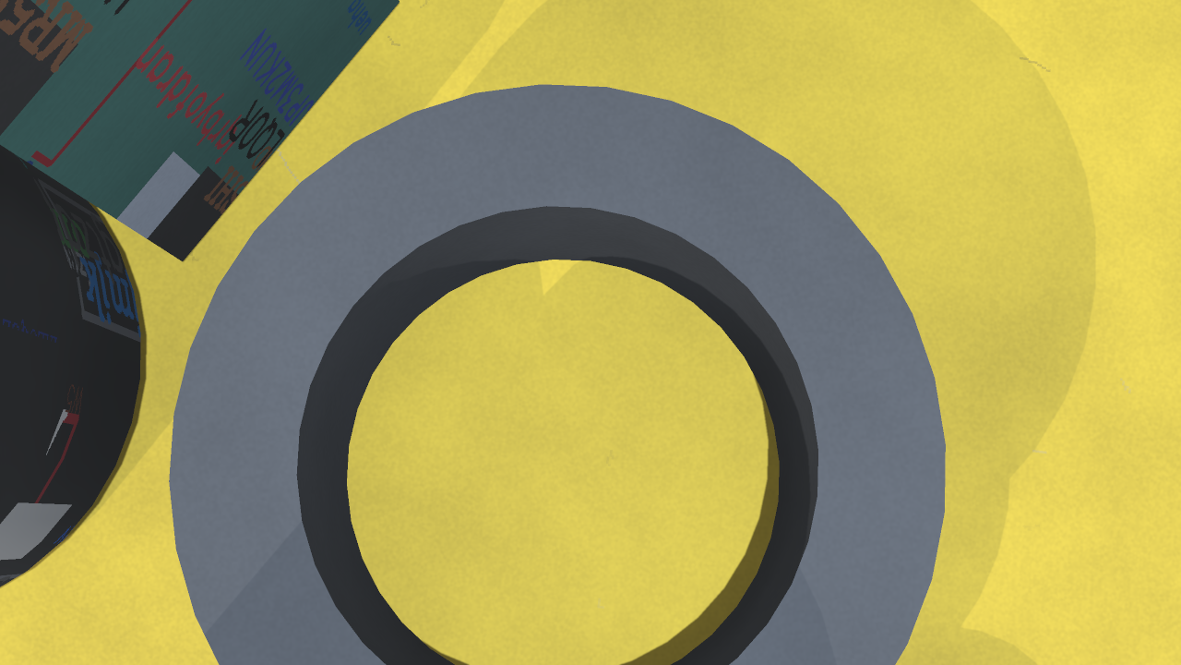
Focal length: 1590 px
How far is the spot at 299,197 from me, looking through this camera? Answer in a sentence.
Answer: The estimated depth of the spot at 299,197 from the camera is 9.3 in.
the depth at the spot at 807,208? Answer in a sentence.
Answer: Measured from the camera, the spot at 807,208 is 9.3 in away.
Please tell me the depth of the spot at 968,632 as seen from the camera. Answer in a sentence.
Answer: The spot at 968,632 appears at a camera distance of 10.8 in.
I'm trying to figure out how much farther back the spot at 776,525 is than the spot at 862,235. Any idea? Answer in a sentence.
Answer: With the spot at 862,235 set to zero depth, the spot at 776,525 sits at 1.5 in.
the depth at the spot at 390,247? Answer in a sentence.
Answer: Relative to the camera, the spot at 390,247 sits at a depth of 9.2 in.
From where this photo was taken, how far away is the spot at 73,320? Answer in a sentence.
Answer: From the lens, the spot at 73,320 is about 9.4 in away.
What's the straight distance from the spot at 299,197 over to the spot at 862,235? Answer in a sentence.
Answer: The 3D distance between the spot at 299,197 and the spot at 862,235 comes to 3.3 in.
Report the point-to-point distance between the spot at 776,525 and the spot at 807,208. Answer in a sentence.
Answer: The estimated distance from the spot at 807,208 to the spot at 776,525 is 2.5 in.
